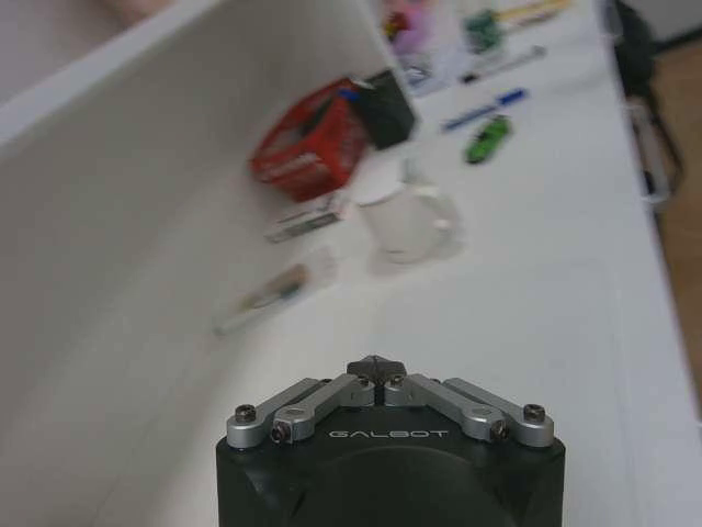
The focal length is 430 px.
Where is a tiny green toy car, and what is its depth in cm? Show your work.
Position in the image: (498, 129)
Edges: (470, 163), (507, 117)
Span in pixels = sqrt((507 - 470)^2 + (163 - 117)^2) = 59 px
True span: about 8.4 cm
Distance from the camera = focal length * true span / span in pixels = 430 * 8.4 / 59 = 61.2 cm
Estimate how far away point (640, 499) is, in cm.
23.9
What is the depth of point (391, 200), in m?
0.462
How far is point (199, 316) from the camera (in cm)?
65.4
